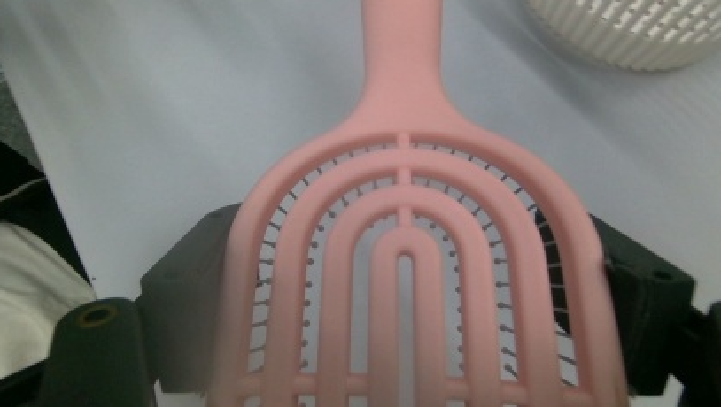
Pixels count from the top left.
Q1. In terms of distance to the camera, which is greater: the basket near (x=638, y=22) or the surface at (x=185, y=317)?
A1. basket near (x=638, y=22)

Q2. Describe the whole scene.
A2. A pink hairbrush with arched, open slots and dark bristles is seen up close between two dark gripper jaws. Beneath it is a plain, pale surface, with part of a whitish perforated container at the top right. Some white and black fabric-like material is visible at the left edge.

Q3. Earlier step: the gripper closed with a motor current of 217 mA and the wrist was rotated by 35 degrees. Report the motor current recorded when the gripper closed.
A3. The motor current was 217 mA.

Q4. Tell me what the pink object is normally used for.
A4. It is normally used for brushing and detangling hair.

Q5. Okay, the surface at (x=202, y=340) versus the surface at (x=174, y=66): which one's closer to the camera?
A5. surface at (x=202, y=340)

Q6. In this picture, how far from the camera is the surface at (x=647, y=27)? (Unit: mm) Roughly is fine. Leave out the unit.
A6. 193

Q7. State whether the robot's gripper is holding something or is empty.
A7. The gripper is holding something between its two jaws.

